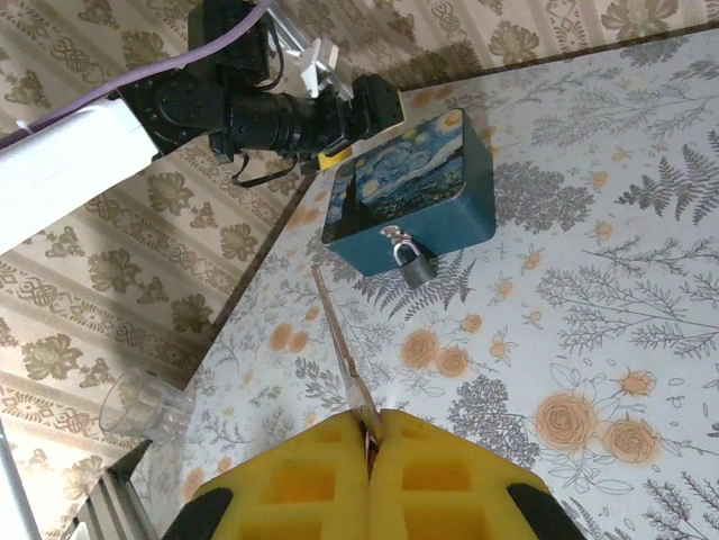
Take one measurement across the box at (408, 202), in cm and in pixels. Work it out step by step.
True size ≈ 14.5 cm
Opposite edges: (382, 145), (434, 258)
Size in the image = sqrt((434 - 382)^2 + (258 - 145)^2) = 124 px
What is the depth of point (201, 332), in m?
0.734
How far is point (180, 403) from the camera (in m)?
0.599
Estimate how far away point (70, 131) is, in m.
0.309
